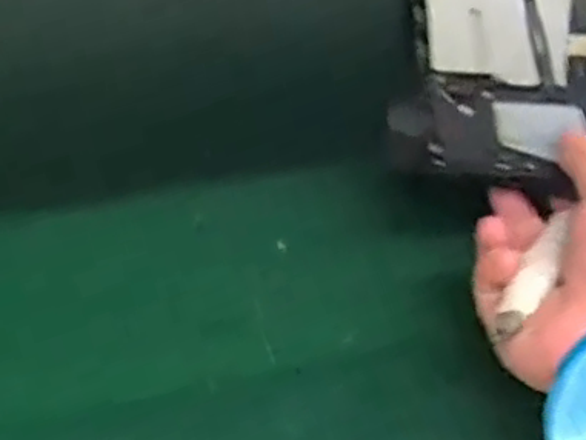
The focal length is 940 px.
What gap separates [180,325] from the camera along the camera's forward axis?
45.3 centimetres

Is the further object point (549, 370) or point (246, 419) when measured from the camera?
point (246, 419)

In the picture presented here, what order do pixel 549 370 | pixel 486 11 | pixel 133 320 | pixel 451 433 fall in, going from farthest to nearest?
pixel 486 11
pixel 133 320
pixel 451 433
pixel 549 370

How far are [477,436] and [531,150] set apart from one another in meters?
0.129

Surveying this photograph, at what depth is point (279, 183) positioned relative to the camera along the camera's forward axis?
504 mm

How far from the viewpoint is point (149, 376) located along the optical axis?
0.437m

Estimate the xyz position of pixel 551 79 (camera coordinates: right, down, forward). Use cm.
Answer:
(13.0, -7.1, 46.4)

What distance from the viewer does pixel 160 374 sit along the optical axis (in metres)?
0.437

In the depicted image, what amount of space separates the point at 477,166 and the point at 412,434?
122mm

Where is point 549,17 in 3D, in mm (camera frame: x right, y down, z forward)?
(140, -110, 502)

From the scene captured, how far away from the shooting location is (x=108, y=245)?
19.49 inches

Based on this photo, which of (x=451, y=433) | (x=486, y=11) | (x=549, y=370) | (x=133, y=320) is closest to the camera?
(x=549, y=370)

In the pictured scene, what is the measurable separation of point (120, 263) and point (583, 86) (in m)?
0.249

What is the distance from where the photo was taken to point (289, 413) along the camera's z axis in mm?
420

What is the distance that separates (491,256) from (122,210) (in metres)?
0.222

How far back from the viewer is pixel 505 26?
19.46 inches

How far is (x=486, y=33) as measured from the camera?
0.491 meters

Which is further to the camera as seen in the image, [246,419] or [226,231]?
[226,231]

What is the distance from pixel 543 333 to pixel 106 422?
196 mm

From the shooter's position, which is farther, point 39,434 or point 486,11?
point 486,11

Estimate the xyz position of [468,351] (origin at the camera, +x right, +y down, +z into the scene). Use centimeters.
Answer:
(7.7, 5.8, 40.8)

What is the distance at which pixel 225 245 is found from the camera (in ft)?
1.574

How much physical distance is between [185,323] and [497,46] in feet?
0.698
